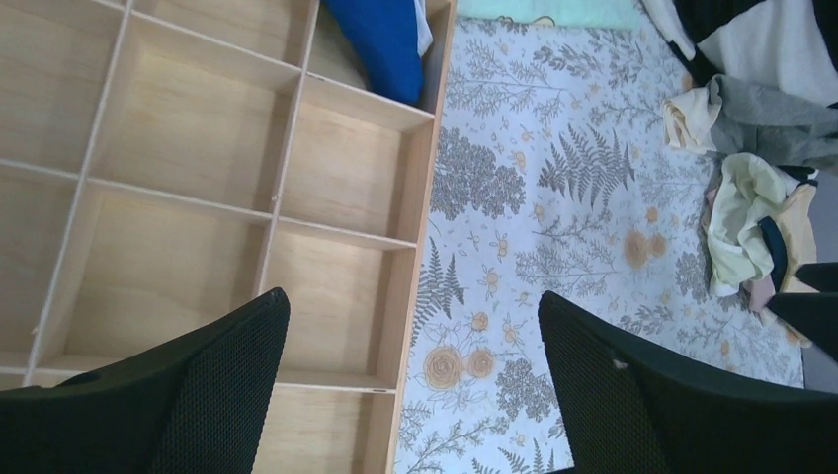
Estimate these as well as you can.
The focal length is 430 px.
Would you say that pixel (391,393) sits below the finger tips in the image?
yes
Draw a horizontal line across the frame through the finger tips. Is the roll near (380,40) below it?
no
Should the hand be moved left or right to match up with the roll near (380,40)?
left
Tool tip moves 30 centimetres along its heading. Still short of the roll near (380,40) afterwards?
no
